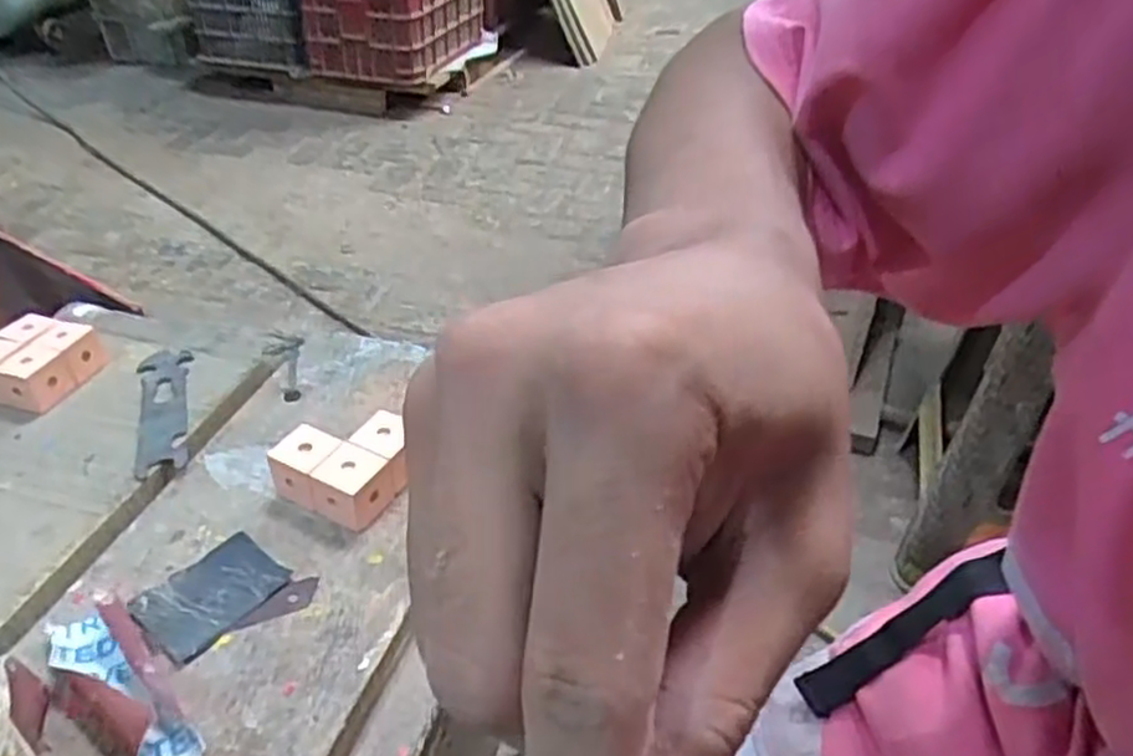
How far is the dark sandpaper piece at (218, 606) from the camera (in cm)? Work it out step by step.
Edge pixels: (150, 644), (271, 556)
Physical size ≈ 7.6 cm
Size in pixels = √((271 - 150)² + (644 - 556)²) = 150 px
Focal length ≈ 860 px
Depth = focal length · physical size / size in pixels = 860 · 7.6 / 150 = 43.6 cm
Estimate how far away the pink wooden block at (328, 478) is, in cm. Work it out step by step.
Edge pixels: (269, 468), (406, 468)
Physical size ≈ 7.7 cm
Size in pixels = 406 - 269 = 137 px
Depth = focal length · physical size / size in pixels = 860 · 7.7 / 137 = 48.3 cm
